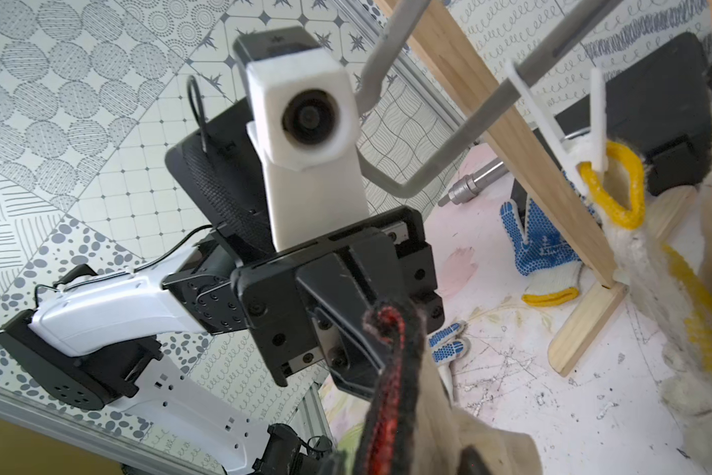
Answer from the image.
Question: If horizontal pixel positions are counted from the image's right edge, is the yellow cuff at pixel column 611, row 188's value smaller or larger than the gripper's?
a. smaller
b. larger
Answer: a

Question: To open up the sideways distance to the white peg at pixel column 594, row 120, should the arm shift left or right as seen by the wrist camera?
a. left
b. right
Answer: a

